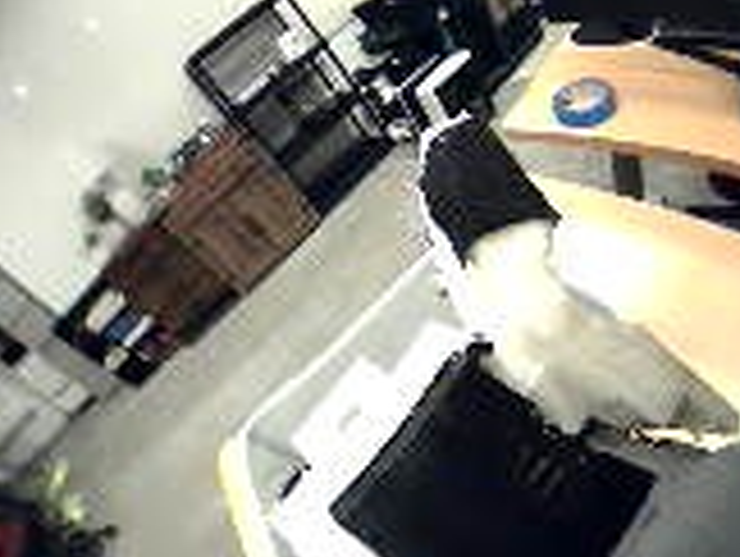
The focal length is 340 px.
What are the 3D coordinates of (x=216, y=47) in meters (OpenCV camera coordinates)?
(-0.989, -1.580, 1.872)

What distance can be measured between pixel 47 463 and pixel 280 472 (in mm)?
3732

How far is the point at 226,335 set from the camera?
2255mm

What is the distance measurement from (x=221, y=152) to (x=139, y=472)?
2131mm

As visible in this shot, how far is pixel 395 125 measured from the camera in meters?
2.605

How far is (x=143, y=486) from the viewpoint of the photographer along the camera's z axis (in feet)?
5.352

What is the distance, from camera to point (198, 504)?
1.426 m

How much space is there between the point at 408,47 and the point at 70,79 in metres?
2.461

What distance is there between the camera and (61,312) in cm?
198.8

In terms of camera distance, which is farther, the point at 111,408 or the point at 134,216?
the point at 111,408

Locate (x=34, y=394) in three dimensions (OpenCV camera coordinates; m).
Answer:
(-2.957, 1.247, 2.173)

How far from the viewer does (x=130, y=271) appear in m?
1.976

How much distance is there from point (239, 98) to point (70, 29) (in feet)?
4.351

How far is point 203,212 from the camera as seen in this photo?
79.41 inches

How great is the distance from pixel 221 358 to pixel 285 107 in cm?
189.3

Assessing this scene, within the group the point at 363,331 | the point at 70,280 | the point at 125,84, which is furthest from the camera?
the point at 70,280

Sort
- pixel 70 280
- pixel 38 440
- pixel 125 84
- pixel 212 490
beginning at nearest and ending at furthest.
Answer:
pixel 212 490 < pixel 125 84 < pixel 70 280 < pixel 38 440

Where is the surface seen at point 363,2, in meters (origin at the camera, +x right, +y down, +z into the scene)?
(0.054, -1.985, 2.052)

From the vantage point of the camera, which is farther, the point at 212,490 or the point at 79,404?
the point at 79,404

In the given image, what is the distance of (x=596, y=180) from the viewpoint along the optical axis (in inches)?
57.89

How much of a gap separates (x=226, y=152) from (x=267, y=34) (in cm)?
109.8

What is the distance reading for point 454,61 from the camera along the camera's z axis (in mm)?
1952
